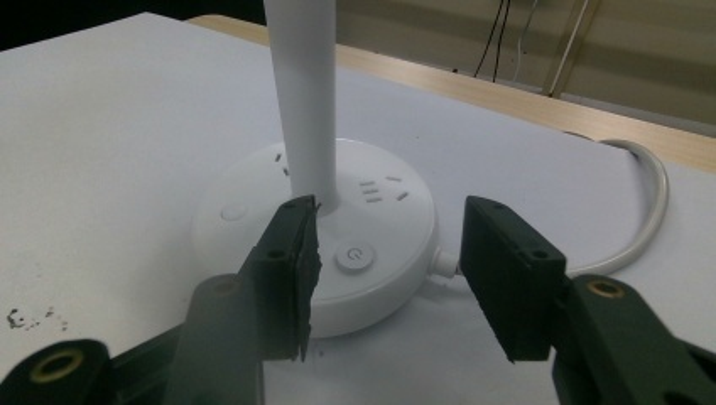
The depth of the round button at (353, 252) is 149mm.
Side to side, the width of the round button at (353, 252) is about 15mm.
